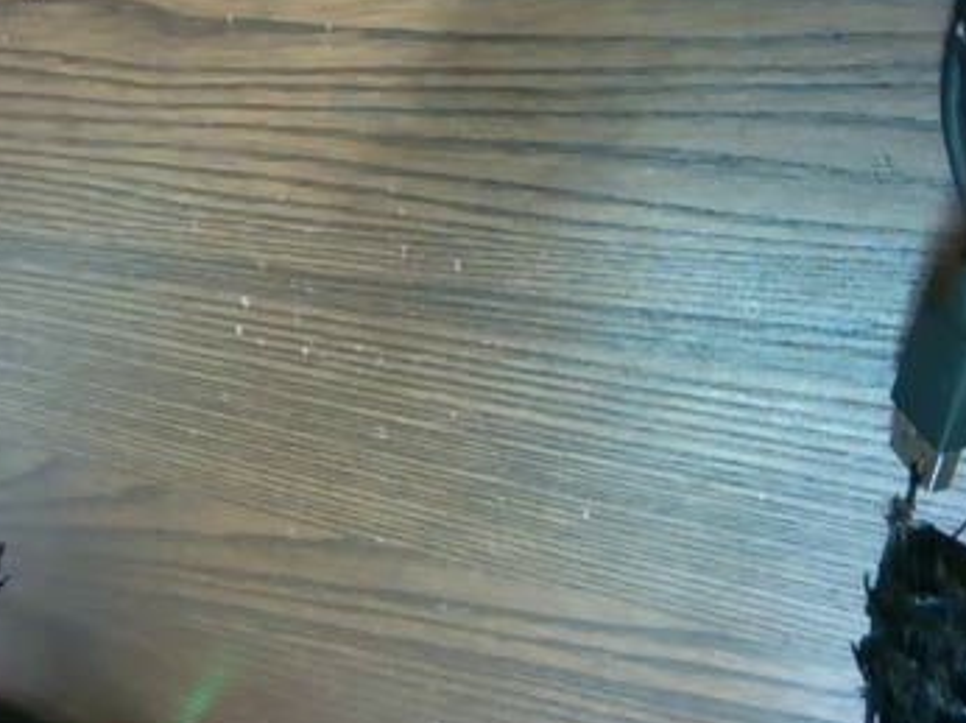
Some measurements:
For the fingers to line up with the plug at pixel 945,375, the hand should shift 8 cm right.
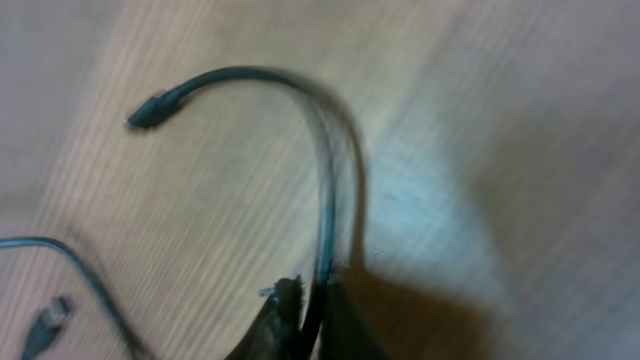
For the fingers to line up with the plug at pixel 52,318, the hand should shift 15 cm left.
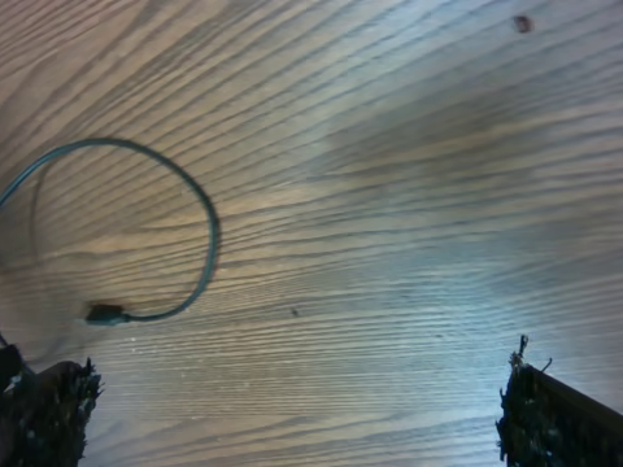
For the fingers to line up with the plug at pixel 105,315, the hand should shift 15 cm left.
